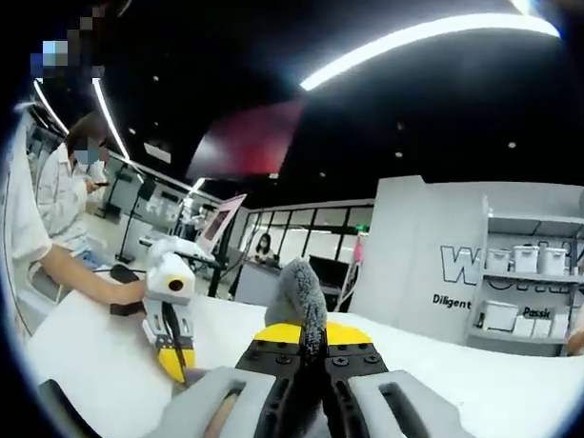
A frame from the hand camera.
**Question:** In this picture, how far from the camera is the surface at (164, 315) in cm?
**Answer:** 23 centimetres.

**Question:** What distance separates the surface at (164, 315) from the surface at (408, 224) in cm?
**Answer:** 282 centimetres.

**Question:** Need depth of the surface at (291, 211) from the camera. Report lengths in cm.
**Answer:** 585 centimetres.

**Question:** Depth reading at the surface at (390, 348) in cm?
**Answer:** 49 centimetres.

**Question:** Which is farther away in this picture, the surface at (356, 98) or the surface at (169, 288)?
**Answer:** The surface at (356, 98).

